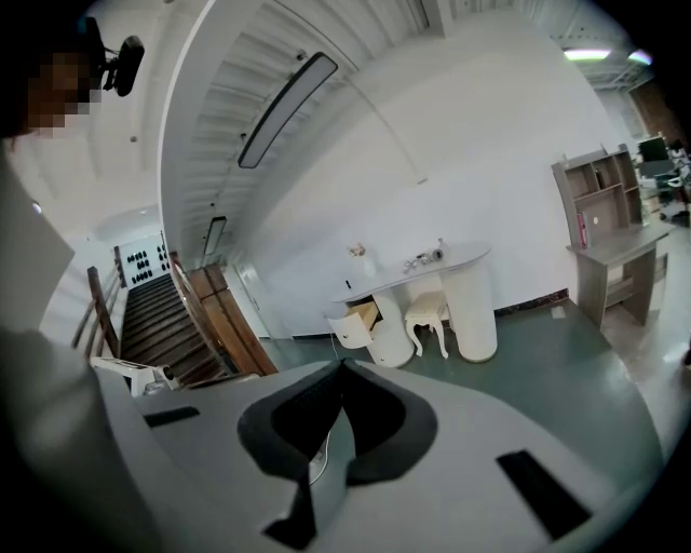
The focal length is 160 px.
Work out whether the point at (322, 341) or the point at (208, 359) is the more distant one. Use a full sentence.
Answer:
Of the point at (322, 341) and the point at (208, 359), the more remote from the camera is the point at (322, 341).
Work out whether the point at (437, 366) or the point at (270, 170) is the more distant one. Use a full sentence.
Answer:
Of the point at (437, 366) and the point at (270, 170), the more remote from the camera is the point at (270, 170).
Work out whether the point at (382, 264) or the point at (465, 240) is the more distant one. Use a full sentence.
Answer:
Of the point at (382, 264) and the point at (465, 240), the more remote from the camera is the point at (382, 264).
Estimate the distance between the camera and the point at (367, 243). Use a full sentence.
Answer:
The distance from the camera to the point at (367, 243) comes out to 1.54 m.
